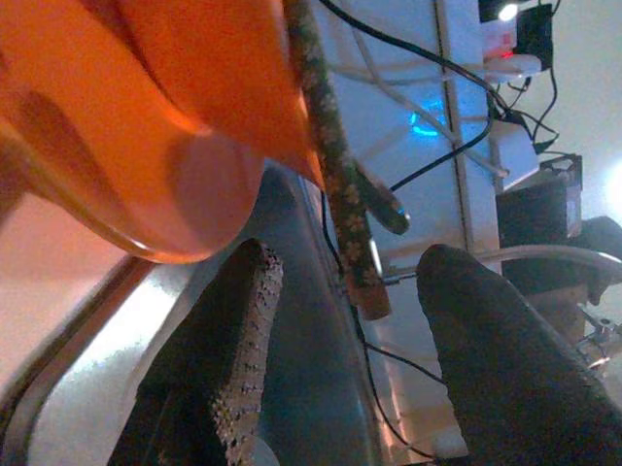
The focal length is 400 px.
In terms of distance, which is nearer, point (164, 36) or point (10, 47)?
point (10, 47)

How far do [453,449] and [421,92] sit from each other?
0.54 meters

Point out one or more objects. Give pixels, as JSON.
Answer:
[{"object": "patterned utensil", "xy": [335, 183]}]

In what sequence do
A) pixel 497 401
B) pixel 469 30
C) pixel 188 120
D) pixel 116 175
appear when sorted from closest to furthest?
1. pixel 497 401
2. pixel 116 175
3. pixel 188 120
4. pixel 469 30

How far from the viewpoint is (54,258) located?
0.313 feet

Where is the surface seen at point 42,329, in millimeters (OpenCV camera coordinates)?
(-63, 21, 89)

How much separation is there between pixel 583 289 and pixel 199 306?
0.76 meters

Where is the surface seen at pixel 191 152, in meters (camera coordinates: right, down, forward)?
(-0.053, -0.035, 0.166)

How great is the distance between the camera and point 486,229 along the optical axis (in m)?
0.53

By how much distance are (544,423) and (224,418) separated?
0.05m

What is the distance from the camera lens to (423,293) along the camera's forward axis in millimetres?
96

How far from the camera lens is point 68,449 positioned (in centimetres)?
8.6

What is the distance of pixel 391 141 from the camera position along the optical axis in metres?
0.48

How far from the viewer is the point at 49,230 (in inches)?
3.74

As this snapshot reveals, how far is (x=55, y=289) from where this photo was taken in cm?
9.4

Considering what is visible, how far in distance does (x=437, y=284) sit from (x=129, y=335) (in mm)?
87

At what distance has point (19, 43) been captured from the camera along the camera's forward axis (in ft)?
0.31

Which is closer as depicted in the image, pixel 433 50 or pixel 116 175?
pixel 116 175
